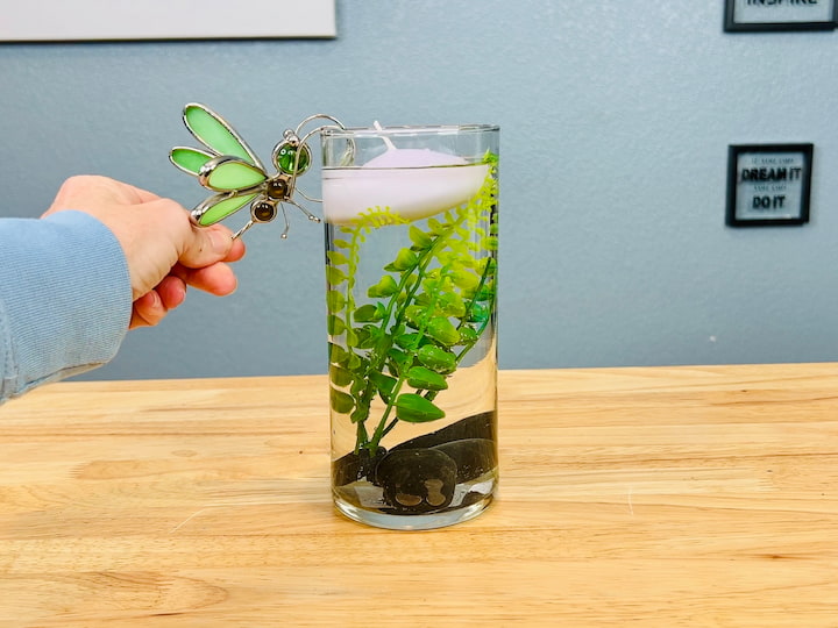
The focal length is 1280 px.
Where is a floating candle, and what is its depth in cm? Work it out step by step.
Location: (400, 184)
Endpoints: (322, 193), (488, 173)
Size in pixels = √((488 − 322)² + (193 − 173)²) = 167 px
True size ≈ 8.1 cm
Depth = focal length × true size / size in pixels = 1280 × 8.1 / 167 = 62.1 cm
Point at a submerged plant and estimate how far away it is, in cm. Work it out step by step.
Location: (409, 312)
Endpoints: (355, 451), (488, 154)
Size in pixels = √((488 − 355)² + (451 − 154)²) = 325 px
True size ≈ 16.2 cm
Depth = focal length × true size / size in pixels = 1280 × 16.2 / 325 = 63.8 cm
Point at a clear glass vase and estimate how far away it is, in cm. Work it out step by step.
Location: (412, 321)
Endpoints: (412, 129), (416, 527)
Size in pixels = √((416 − 412)² + (527 − 129)²) = 398 px
True size ≈ 19.9 cm
Depth = focal length × true size / size in pixels = 1280 × 19.9 / 398 = 64.0 cm
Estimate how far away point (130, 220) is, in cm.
65.1
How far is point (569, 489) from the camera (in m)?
0.70
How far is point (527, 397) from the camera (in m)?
0.86
